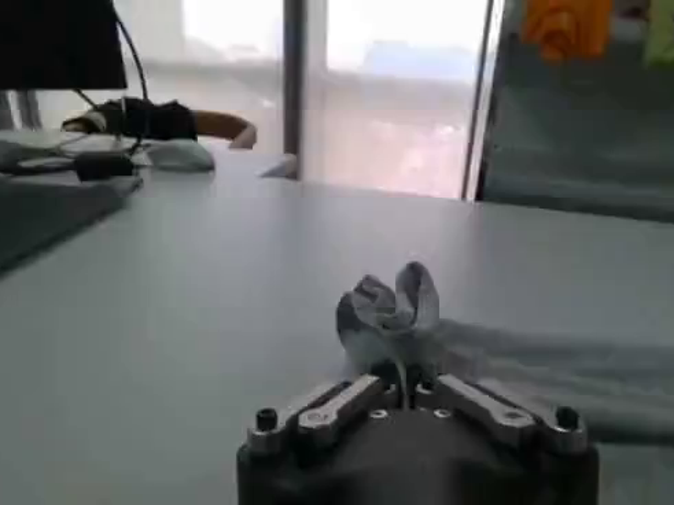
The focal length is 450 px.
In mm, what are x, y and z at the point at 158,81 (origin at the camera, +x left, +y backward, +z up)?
(725, -1919, 698)

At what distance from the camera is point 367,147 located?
1.760 meters

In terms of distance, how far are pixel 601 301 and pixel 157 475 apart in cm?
33.0

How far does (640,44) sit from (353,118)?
1003mm

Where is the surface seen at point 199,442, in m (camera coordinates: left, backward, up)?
(0.060, -0.204, -0.084)

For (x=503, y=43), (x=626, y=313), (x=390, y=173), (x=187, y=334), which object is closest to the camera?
(x=187, y=334)

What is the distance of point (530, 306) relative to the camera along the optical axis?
13.16 inches

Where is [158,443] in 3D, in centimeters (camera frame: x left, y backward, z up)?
(7.7, -20.3, -8.4)

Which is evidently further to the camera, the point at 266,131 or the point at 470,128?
the point at 266,131

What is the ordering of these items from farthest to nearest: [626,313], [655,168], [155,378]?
[655,168]
[626,313]
[155,378]

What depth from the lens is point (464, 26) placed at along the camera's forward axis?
4.994ft

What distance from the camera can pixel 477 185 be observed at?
1008mm

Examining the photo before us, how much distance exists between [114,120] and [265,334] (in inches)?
61.38

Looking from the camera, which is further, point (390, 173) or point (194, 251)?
point (390, 173)

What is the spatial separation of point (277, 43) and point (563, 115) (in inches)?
41.97

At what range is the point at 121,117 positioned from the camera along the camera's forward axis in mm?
1604

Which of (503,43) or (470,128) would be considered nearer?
(503,43)

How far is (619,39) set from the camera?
0.945 m

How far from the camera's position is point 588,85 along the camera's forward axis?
51.06 inches

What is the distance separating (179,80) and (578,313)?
191.8cm

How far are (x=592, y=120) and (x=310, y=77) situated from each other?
3.290 feet

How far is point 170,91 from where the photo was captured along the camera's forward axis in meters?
1.918

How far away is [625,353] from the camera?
260 millimetres
